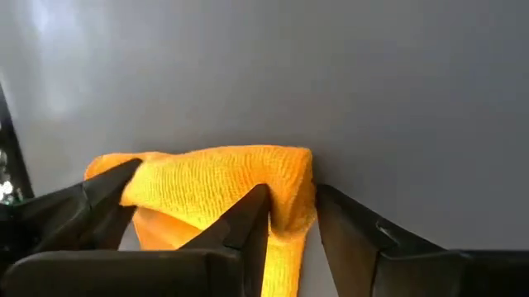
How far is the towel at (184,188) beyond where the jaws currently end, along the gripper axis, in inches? 0.6 inches.
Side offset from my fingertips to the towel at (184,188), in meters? Approximately 0.049 meters to the left.
